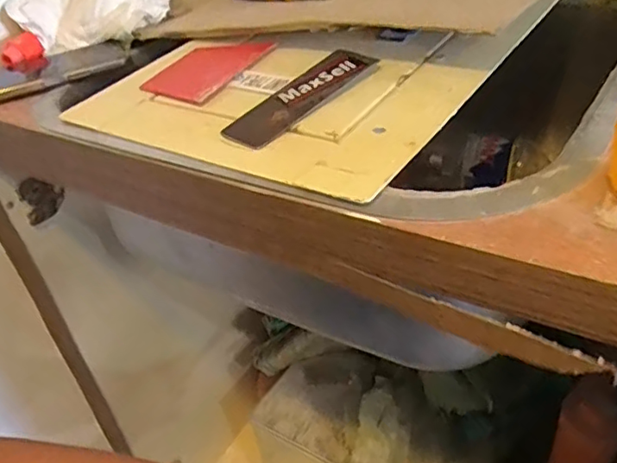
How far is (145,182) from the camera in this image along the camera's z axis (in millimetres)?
426

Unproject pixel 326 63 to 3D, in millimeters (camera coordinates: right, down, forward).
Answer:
(14, -131, 452)

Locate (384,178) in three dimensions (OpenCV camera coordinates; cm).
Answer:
(4.4, -3.1, 33.4)

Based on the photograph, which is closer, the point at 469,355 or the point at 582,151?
the point at 582,151

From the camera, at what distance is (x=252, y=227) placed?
1.243 feet

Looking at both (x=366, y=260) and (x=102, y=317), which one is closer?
(x=366, y=260)

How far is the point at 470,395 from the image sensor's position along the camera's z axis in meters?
0.759

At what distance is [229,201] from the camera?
37.9cm

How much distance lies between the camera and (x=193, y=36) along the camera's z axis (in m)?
0.555

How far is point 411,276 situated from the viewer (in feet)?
1.043

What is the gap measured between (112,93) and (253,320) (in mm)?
601

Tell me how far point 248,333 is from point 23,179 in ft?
1.703

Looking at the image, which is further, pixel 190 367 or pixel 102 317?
pixel 190 367

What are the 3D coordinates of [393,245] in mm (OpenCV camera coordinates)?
(47, 8, 315)

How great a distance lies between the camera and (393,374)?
0.804 metres

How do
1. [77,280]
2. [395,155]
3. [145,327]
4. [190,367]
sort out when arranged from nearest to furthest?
[395,155] < [77,280] < [145,327] < [190,367]

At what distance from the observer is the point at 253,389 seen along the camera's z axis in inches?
42.55

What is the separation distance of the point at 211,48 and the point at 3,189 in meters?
0.271

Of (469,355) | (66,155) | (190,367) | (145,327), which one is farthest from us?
(190,367)

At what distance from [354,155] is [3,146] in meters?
0.366

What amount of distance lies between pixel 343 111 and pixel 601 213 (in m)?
0.183

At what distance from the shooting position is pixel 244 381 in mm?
1068

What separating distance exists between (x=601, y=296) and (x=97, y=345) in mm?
644
